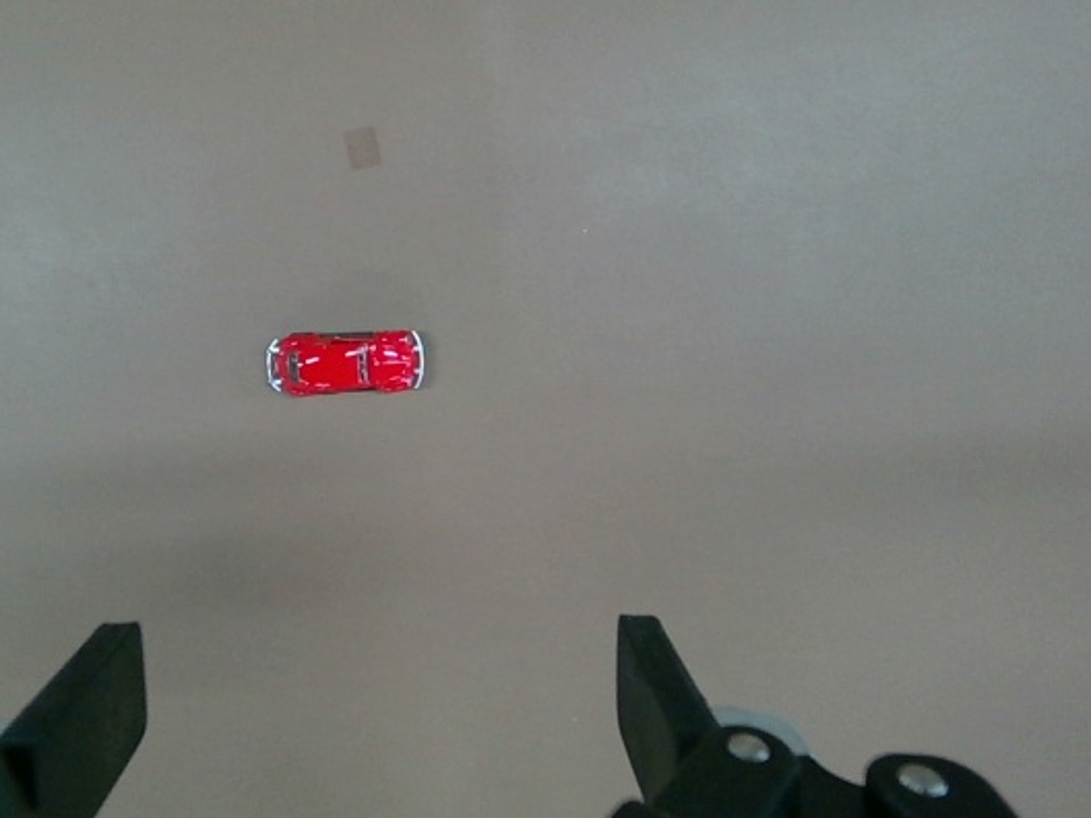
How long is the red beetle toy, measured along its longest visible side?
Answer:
Around 121 mm
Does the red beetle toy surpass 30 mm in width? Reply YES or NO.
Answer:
YES
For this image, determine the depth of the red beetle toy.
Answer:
Around 583 mm
